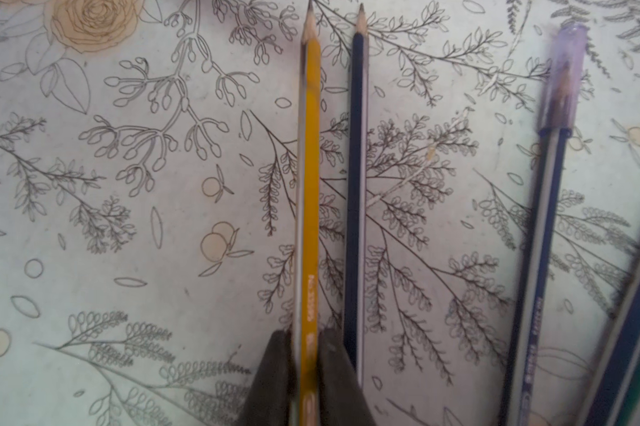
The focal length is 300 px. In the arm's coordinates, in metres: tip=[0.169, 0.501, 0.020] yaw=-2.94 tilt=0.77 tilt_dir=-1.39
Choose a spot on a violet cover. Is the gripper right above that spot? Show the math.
Violet cover: at (564, 73)
Where the gripper would land: (305, 350)
Offset right in the image: about 0.103 m
Offset up in the image: about 0.096 m
Image right, in the arm's axes = (cos(yaw), sin(yaw)) = (cos(-2.94), sin(-2.94)) = (-0.980, -0.200)
Image up, in the arm's axes = (-sin(yaw), cos(yaw)) = (0.200, -0.980)
Move = offset right * image right + offset up * image up = 0.103 * (-0.980, -0.200) + 0.096 * (0.200, -0.980) = (-0.082, -0.115) m
Goal = tip + move = (0.169, 0.501) + (-0.082, -0.115) = (0.087, 0.386) m
Distance to move = sqrt((-0.082)^2 + (-0.115)^2) = 0.141 m
Lined up (within 0.02 m)? 0.141 >= 0.02, so no
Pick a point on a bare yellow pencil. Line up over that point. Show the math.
Bare yellow pencil: at (311, 149)
Where the gripper would land: (305, 350)
Offset right in the image: about 0.001 m
Offset up in the image: about 0.064 m
Image right, in the arm's axes = (cos(yaw), sin(yaw)) = (cos(-2.94), sin(-2.94)) = (-0.980, -0.200)
Image up, in the arm's axes = (-sin(yaw), cos(yaw)) = (0.200, -0.980)
Move = offset right * image right + offset up * image up = 0.001 * (-0.980, -0.200) + 0.064 * (0.200, -0.980) = (0.012, -0.063) m
Goal = tip + move = (0.169, 0.501) + (0.012, -0.063) = (0.181, 0.438) m
Distance to move = sqrt(0.012^2 + (-0.063)^2) = 0.064 m
Lined up before the move (within 0.02 m)? 0.064 >= 0.02, so no
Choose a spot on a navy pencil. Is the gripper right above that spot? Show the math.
Navy pencil: at (358, 171)
Where the gripper would land: (305, 350)
Offset right in the image: about 0.019 m
Offset up in the image: about 0.057 m
Image right, in the arm's axes = (cos(yaw), sin(yaw)) = (cos(-2.94), sin(-2.94)) = (-0.980, -0.200)
Image up, in the arm's axes = (-sin(yaw), cos(yaw)) = (0.200, -0.980)
Move = offset right * image right + offset up * image up = 0.019 * (-0.980, -0.200) + 0.057 * (0.200, -0.980) = (-0.007, -0.060) m
Goal = tip + move = (0.169, 0.501) + (-0.007, -0.060) = (0.162, 0.441) m
Distance to move = sqrt((-0.007)^2 + (-0.060)^2) = 0.060 m
Lined up (within 0.02 m)? 0.060 >= 0.02, so no
